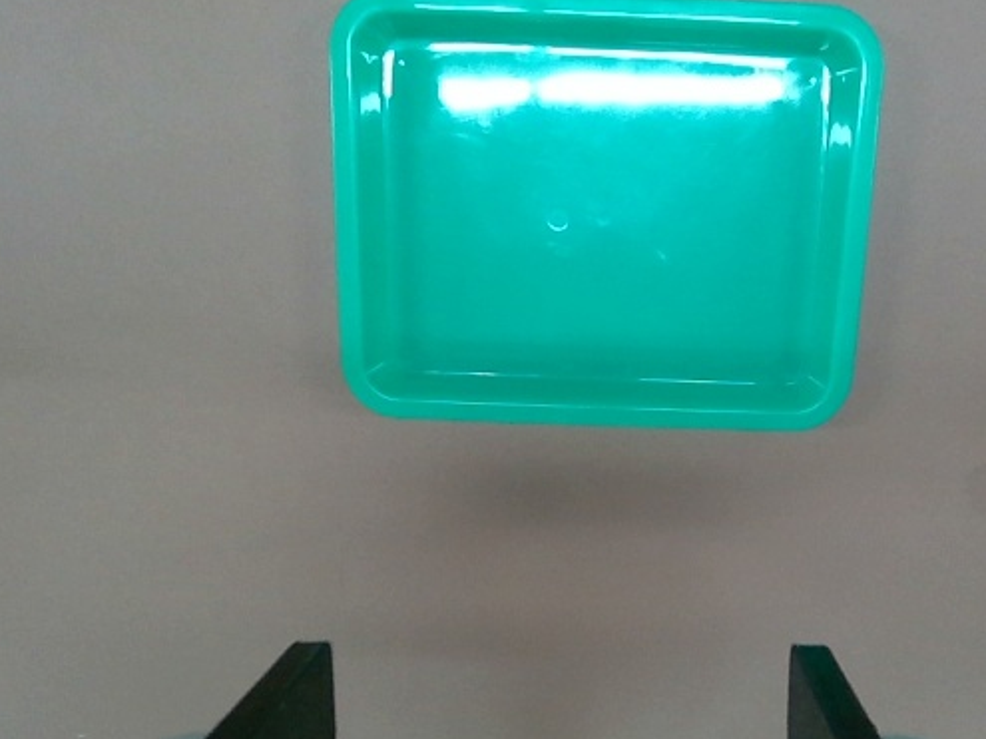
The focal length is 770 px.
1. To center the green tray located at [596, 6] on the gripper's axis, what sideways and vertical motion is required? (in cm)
0.1 cm to the right, 24.8 cm up
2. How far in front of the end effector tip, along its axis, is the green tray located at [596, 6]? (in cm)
around 30.8 cm
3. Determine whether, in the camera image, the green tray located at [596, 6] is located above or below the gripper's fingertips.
above
